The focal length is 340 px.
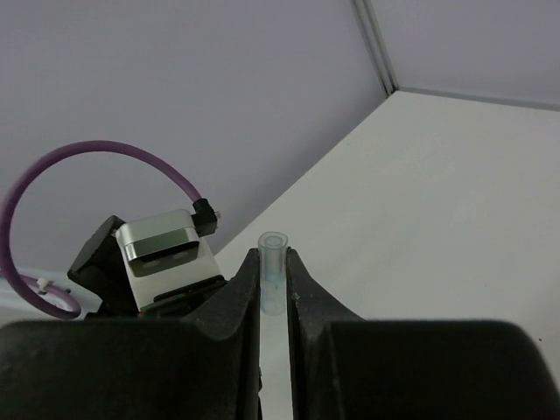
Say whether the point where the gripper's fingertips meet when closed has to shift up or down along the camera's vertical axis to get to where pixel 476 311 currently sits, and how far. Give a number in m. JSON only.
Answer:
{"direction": "down", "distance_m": 0.104}

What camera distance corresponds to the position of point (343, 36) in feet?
2.595

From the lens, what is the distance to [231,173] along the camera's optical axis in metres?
0.787

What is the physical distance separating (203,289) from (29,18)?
22.60 inches

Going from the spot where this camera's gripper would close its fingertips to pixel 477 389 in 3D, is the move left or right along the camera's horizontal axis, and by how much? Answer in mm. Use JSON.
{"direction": "right", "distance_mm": 20}

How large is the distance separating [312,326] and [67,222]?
0.723 m

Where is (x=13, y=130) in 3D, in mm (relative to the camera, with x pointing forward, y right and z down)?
(571, -447, -135)

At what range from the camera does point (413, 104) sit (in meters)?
0.775

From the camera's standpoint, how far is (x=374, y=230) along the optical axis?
0.587 m

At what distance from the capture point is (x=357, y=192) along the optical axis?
2.202 ft

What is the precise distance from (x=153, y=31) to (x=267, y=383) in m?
0.624

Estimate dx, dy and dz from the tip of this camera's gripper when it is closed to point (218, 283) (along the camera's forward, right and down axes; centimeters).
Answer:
(8.5, -3.9, 2.9)

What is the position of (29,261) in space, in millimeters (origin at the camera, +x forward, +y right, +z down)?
(654, -482, 97)

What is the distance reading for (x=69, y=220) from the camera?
2.169ft

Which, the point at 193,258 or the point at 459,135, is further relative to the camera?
the point at 459,135

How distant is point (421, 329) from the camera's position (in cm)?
3.4

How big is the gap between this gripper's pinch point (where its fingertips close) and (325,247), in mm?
479

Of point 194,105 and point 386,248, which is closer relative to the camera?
point 386,248

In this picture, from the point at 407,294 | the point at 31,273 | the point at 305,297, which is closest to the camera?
the point at 305,297

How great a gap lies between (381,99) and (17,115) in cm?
80.4

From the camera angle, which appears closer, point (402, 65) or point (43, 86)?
point (43, 86)

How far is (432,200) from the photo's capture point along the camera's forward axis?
568 mm

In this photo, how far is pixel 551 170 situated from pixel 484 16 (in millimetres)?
292

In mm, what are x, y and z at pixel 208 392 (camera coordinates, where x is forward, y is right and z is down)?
(49, -10, 26)

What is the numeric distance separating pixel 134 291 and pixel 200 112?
1.797 feet

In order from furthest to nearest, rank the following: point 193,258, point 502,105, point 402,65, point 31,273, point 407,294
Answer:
point 402,65 > point 502,105 > point 407,294 > point 31,273 > point 193,258

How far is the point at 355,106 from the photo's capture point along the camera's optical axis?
0.882 meters
